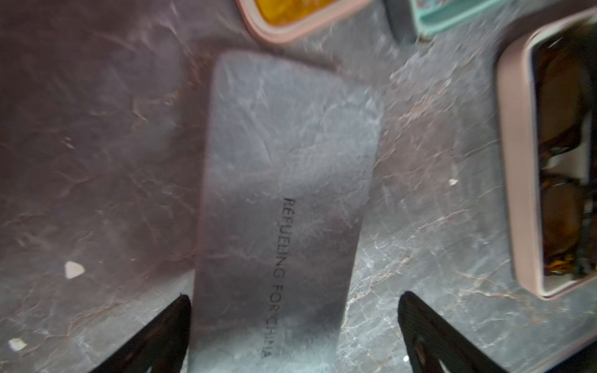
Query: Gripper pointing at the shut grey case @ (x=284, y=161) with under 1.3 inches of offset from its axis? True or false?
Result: false
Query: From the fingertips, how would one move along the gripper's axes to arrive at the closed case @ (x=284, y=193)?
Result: left by 0.2 inches; up by 1.9 inches; forward by 0.4 inches
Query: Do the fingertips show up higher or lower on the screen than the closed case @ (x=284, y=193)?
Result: lower
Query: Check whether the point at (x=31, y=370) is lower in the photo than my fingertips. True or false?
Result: true
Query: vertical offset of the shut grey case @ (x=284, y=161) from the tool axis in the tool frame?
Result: up by 2.3 inches
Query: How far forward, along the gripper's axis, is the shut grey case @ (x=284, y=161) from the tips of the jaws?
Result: 0.5 inches
